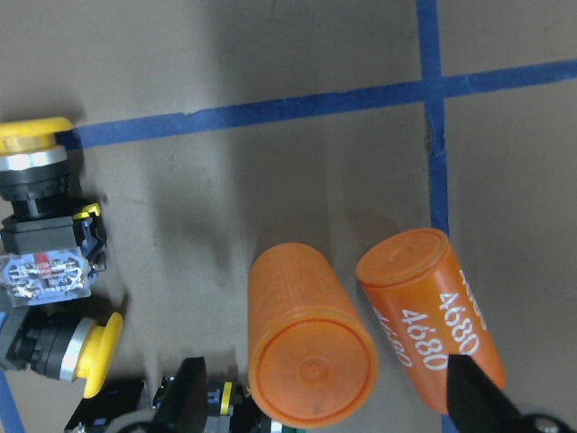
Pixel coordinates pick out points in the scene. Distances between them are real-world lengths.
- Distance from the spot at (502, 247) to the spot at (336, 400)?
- About 14.0 centimetres.
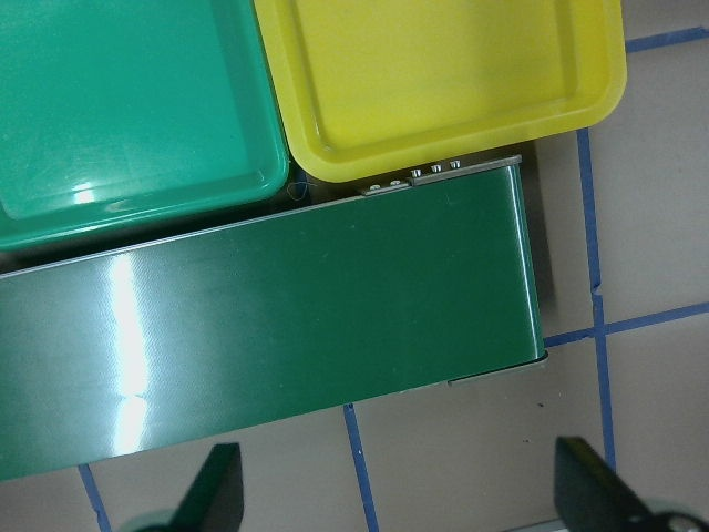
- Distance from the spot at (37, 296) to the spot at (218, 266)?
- About 12.5 centimetres.
